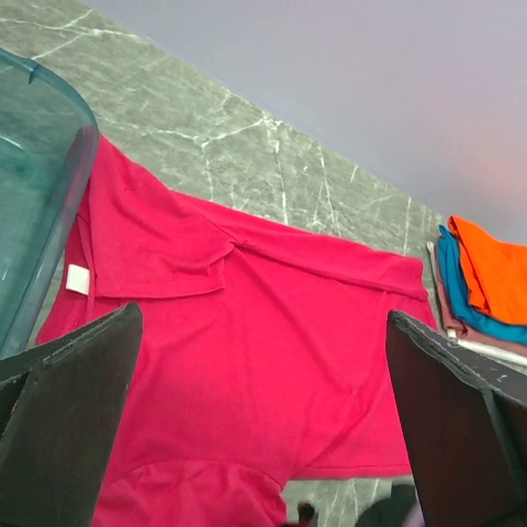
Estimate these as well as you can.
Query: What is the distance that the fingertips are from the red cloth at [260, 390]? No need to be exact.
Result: Measured at the fingertips, my distance to the red cloth is 35 cm.
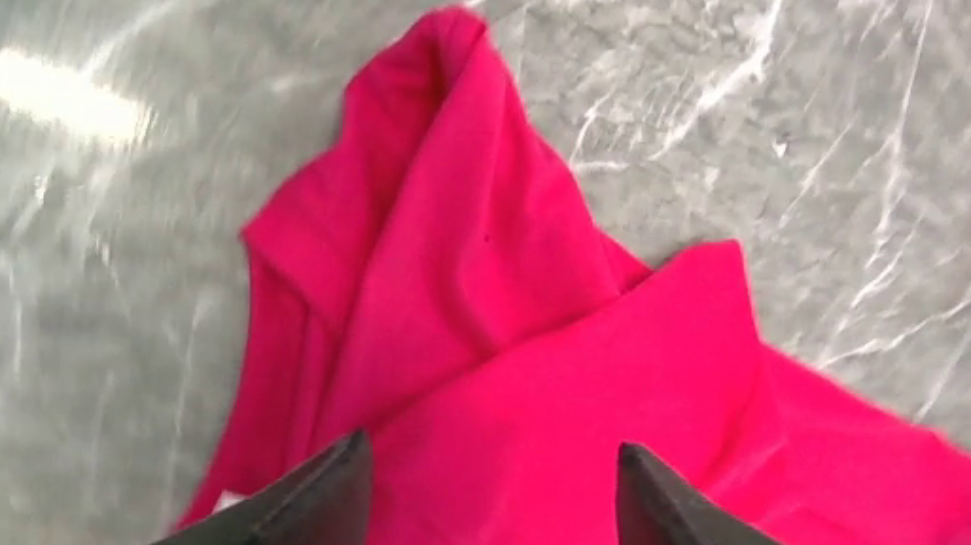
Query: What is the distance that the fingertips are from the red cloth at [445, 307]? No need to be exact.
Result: Measured at the fingertips, my distance to the red cloth is 13 cm.
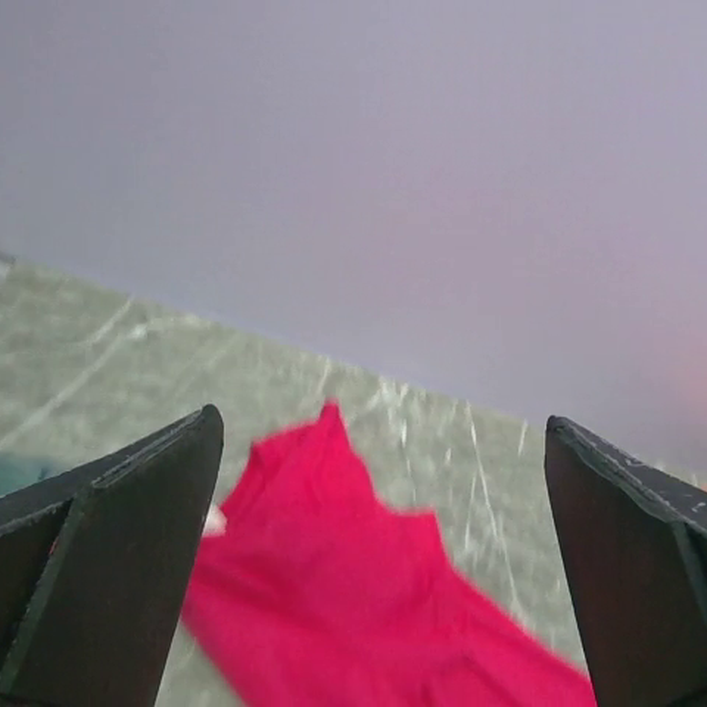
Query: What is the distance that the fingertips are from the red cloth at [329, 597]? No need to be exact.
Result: Measured at the fingertips, my distance to the red cloth is 41 cm.
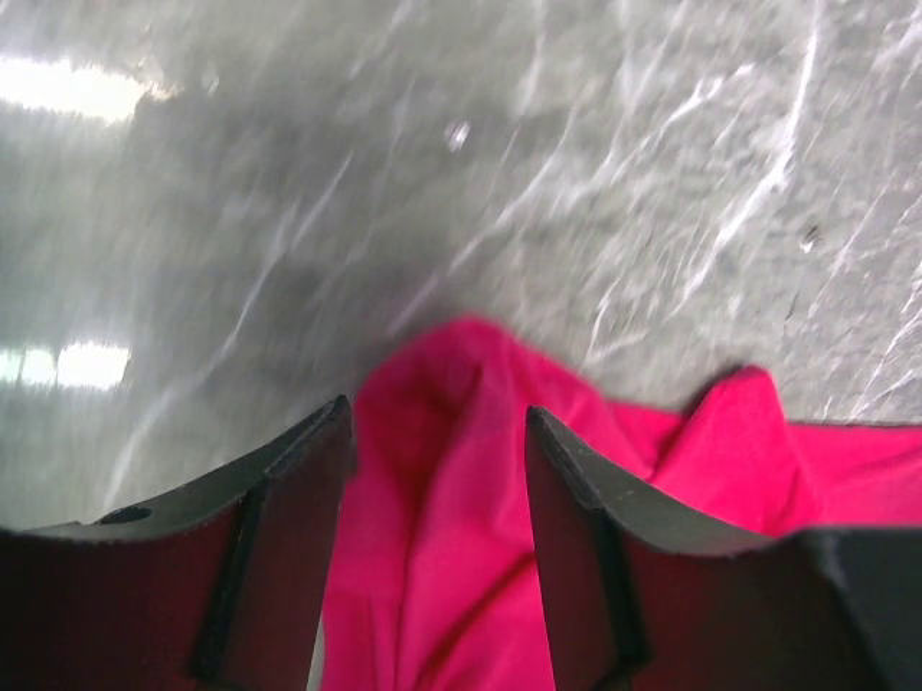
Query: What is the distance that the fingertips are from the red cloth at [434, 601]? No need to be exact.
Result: Measured at the fingertips, my distance to the red cloth is 10 cm.
